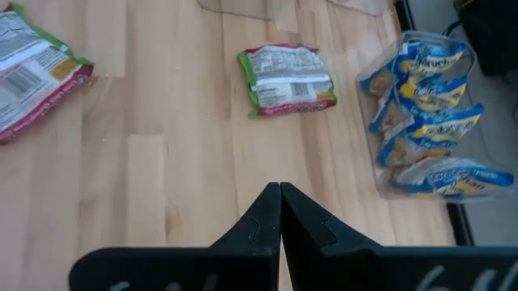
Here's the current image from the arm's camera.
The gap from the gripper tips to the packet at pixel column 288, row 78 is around 0.300 m.
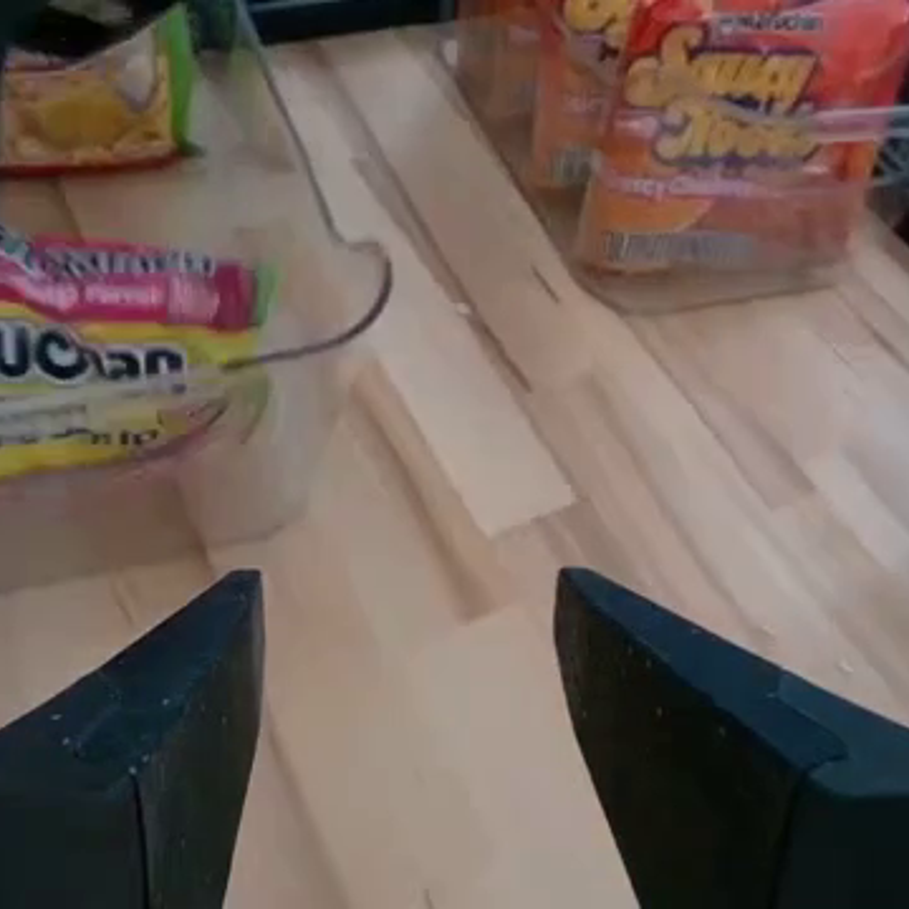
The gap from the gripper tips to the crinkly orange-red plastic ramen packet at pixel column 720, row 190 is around 0.305 m.
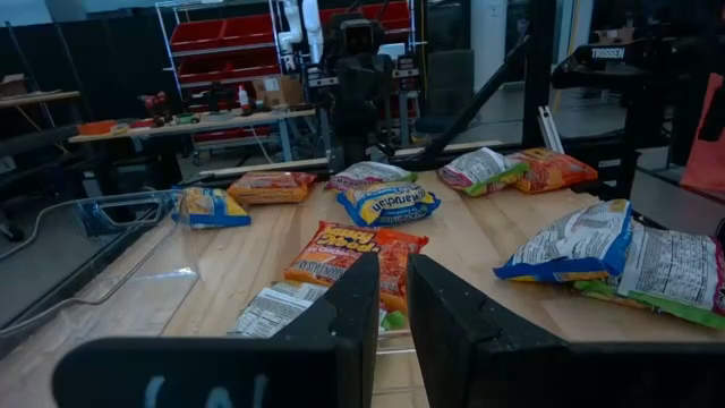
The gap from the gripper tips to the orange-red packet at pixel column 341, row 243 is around 0.321 m.
